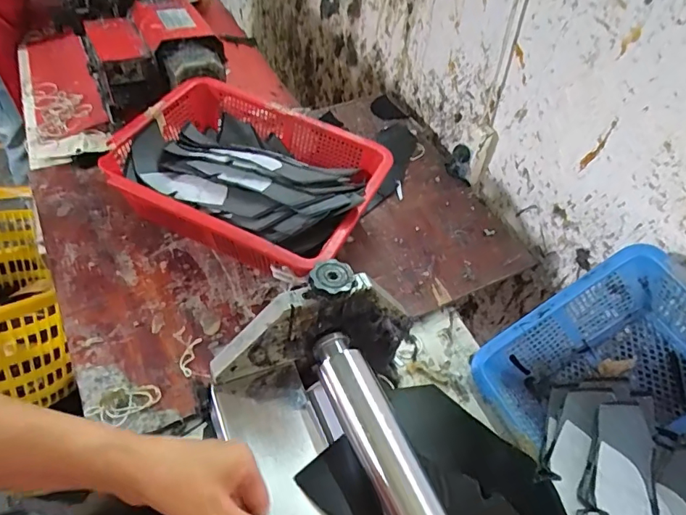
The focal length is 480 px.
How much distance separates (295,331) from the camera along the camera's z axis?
466 mm

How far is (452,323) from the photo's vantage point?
756mm

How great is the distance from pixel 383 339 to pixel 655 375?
1.342 feet

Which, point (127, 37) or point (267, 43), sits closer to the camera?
point (127, 37)

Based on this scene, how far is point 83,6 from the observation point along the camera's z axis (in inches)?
34.88

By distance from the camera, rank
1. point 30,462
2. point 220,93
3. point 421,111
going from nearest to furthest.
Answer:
point 30,462
point 220,93
point 421,111

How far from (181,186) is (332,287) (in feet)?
1.278

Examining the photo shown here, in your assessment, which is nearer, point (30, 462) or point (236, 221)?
point (30, 462)

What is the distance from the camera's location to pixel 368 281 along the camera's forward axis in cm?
47.4

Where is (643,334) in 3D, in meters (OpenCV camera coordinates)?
(0.434, 0.111, 0.686)

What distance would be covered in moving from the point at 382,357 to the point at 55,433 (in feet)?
1.173

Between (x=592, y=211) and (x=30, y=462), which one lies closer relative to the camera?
(x=30, y=462)

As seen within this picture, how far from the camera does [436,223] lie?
87.3 centimetres

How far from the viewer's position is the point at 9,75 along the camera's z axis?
1.077 metres

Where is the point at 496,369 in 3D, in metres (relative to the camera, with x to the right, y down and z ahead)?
(0.224, 0.164, 0.695)

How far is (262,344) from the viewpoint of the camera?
0.446m

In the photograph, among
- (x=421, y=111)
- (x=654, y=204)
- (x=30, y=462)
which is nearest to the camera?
(x=30, y=462)

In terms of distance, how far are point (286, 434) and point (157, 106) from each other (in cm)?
56.9

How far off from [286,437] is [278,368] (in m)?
0.073

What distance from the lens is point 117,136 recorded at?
0.738 m

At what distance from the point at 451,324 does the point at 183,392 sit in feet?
1.344

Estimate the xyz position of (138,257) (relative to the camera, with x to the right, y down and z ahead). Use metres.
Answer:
(-0.315, 0.001, 0.733)

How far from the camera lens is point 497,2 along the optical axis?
0.777 metres
